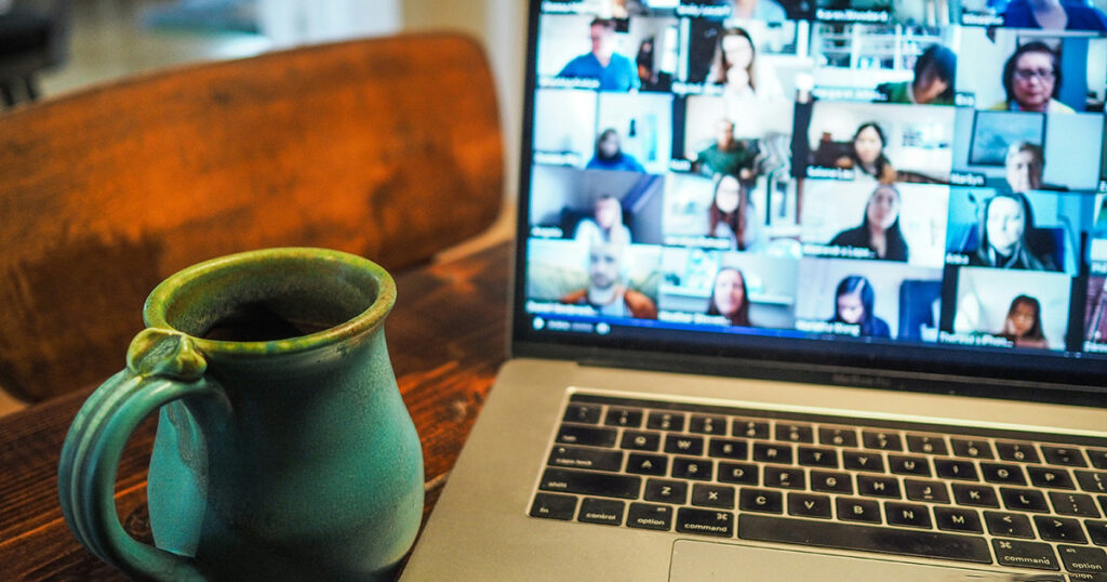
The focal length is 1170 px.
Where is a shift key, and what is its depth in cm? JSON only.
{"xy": [591, 484], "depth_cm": 48.3}
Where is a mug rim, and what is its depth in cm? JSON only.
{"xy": [280, 345], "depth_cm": 36.9}
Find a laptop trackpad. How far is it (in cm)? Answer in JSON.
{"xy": [798, 567], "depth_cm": 43.8}
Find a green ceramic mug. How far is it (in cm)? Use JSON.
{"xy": [257, 428], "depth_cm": 38.6}
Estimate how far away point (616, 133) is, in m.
0.557
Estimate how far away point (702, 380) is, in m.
0.562
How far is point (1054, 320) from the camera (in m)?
0.530
